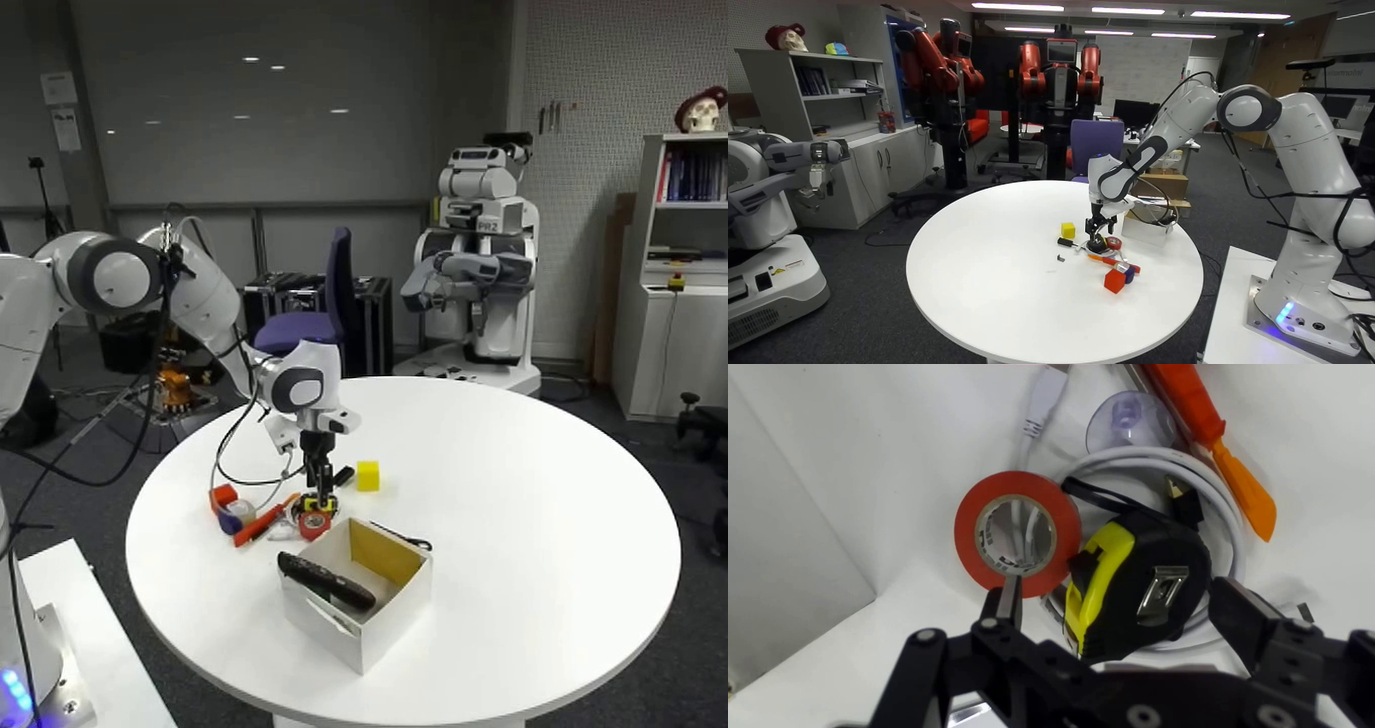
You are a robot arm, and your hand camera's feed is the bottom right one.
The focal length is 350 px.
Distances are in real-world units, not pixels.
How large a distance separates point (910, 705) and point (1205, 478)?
170 mm

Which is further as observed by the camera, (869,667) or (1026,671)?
(869,667)

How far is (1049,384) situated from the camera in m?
0.184

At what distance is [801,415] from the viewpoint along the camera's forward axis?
201 mm

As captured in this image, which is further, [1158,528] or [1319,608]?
[1319,608]

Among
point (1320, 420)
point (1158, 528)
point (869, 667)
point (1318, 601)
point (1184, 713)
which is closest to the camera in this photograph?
point (1184, 713)

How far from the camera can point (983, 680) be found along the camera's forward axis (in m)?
0.112

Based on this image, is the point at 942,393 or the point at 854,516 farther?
the point at 854,516

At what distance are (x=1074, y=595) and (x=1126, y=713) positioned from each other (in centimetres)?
10.6

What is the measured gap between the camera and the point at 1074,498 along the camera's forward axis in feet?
0.651

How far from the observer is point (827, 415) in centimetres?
19.9

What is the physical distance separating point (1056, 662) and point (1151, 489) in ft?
0.436

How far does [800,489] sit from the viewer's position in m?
0.209

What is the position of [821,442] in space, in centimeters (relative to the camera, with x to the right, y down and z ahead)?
(-13.2, -6.1, 20.4)

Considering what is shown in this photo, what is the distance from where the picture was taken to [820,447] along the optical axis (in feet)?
0.670

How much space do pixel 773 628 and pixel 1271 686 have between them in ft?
0.616

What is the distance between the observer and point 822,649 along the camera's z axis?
9.40 inches

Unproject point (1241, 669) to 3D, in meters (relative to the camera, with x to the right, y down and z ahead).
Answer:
(0.122, 0.078, 0.216)

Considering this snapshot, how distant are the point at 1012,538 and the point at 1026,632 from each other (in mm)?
63

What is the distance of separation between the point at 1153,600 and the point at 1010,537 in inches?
3.53

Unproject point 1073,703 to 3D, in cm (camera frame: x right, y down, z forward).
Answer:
(0.6, 3.5, 7.6)

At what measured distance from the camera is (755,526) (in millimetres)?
168

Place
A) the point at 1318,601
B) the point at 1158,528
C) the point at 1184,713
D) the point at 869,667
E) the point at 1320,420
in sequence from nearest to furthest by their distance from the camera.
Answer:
the point at 1184,713 → the point at 1158,528 → the point at 1320,420 → the point at 1318,601 → the point at 869,667
